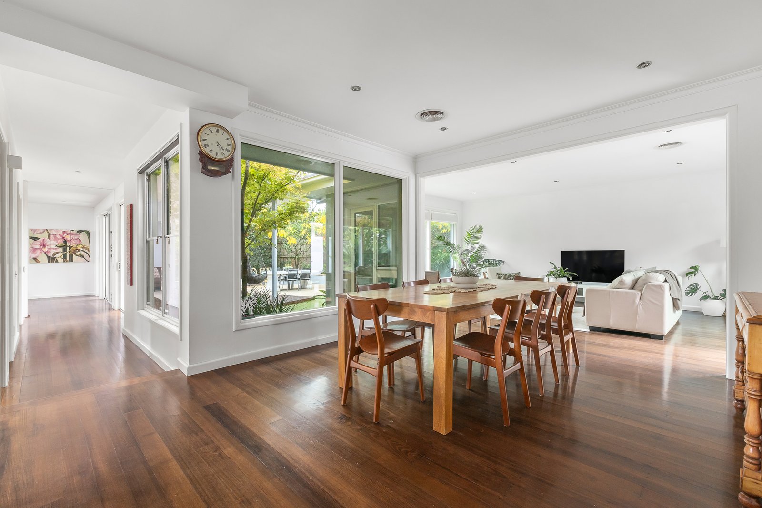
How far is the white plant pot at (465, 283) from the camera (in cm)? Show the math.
Opposite edges: (452, 280), (478, 281)
Real span ~ 25.1 cm
Span in pixels = sqrt((478 - 452)**2 + (281 - 280)**2) = 26 px
Focal length ~ 360 px
Distance from the camera = focal length * real span / span in pixels = 360 * 25.1 / 26 = 347.5 cm
